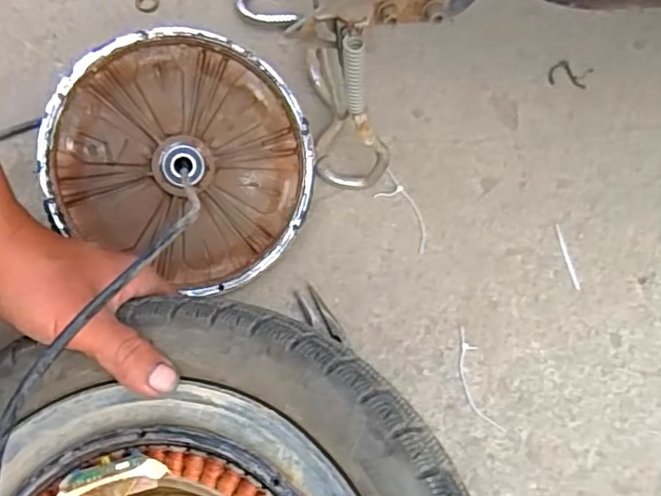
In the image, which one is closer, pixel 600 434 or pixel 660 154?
pixel 600 434

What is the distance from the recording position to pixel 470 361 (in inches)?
19.88

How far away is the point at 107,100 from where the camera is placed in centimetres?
48.3

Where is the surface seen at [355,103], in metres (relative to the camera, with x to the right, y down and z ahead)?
(0.018, -0.103, 0.428)

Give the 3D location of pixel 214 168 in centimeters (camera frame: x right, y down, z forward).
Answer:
(-9.7, -6.7, 50.3)

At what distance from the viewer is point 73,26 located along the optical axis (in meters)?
0.587

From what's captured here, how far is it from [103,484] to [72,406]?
0.155 ft

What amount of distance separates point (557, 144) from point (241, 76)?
30.4 cm

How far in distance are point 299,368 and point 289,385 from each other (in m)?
0.011

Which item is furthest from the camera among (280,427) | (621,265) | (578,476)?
(621,265)

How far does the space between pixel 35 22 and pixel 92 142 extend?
0.643ft

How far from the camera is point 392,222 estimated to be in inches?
21.47

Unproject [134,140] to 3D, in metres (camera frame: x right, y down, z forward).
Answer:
(-0.161, -0.088, 0.490)

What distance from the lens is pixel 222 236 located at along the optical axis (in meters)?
0.514

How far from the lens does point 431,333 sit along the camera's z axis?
0.512 meters

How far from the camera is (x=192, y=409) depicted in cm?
34.7

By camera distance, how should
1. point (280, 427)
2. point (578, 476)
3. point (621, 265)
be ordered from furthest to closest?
point (621, 265) → point (578, 476) → point (280, 427)

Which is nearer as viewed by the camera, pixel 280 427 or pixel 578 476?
pixel 280 427

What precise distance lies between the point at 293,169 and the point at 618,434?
1.126ft

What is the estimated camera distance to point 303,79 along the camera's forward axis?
23.56 inches

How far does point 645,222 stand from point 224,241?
1.252 feet

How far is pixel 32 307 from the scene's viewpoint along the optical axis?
1.036ft
